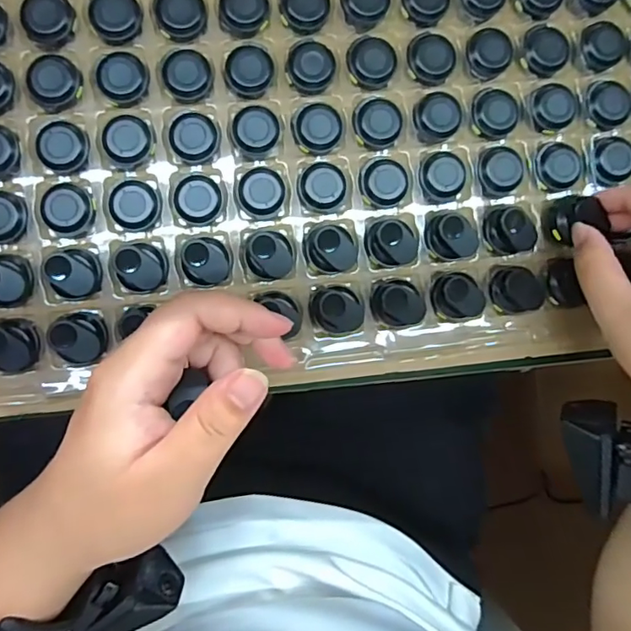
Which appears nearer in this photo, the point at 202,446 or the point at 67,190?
the point at 202,446

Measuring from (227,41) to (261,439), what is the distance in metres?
0.308

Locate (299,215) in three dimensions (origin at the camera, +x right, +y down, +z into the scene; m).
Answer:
(-0.012, -0.062, 0.303)

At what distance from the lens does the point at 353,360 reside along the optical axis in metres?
0.322

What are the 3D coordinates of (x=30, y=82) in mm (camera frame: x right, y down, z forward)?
(-162, -133, 263)

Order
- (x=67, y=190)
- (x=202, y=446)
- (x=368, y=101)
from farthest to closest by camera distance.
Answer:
(x=368, y=101)
(x=67, y=190)
(x=202, y=446)

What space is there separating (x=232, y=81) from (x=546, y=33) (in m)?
0.198

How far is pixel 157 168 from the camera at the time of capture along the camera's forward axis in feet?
0.935

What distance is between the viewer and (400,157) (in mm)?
310

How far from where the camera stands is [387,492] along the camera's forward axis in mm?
476

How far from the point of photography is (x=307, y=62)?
0.952 ft

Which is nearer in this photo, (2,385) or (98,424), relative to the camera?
(98,424)

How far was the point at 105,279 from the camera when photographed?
0.285m

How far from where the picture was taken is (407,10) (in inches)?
11.83

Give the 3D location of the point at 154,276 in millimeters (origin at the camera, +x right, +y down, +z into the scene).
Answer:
(-93, -24, 282)

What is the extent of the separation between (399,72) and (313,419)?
0.986 ft

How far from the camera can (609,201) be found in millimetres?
307

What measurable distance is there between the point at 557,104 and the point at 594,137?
0.034 metres

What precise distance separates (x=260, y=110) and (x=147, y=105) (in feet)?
0.216

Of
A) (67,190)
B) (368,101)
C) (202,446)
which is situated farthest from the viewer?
(368,101)

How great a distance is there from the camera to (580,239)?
308mm

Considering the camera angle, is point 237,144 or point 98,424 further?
point 237,144

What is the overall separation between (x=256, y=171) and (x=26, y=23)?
154 mm
